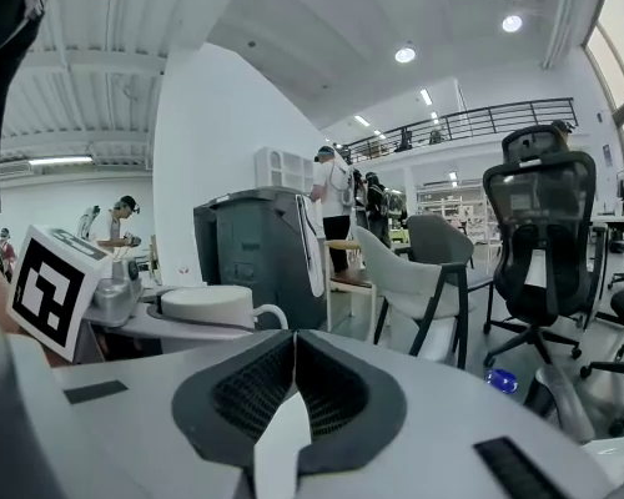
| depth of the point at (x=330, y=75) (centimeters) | 439.9 |
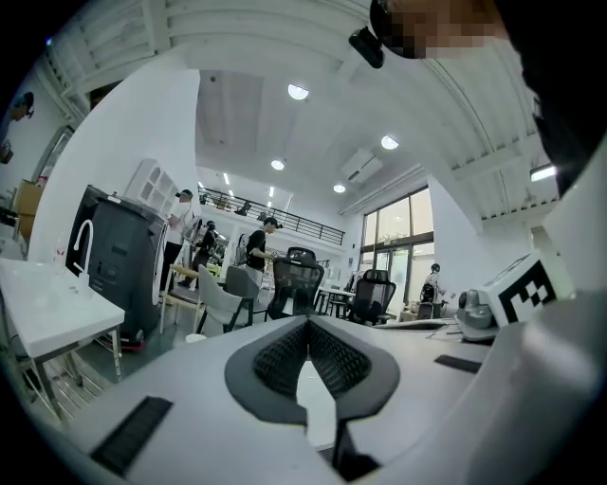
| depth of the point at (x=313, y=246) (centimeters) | 595.4 |
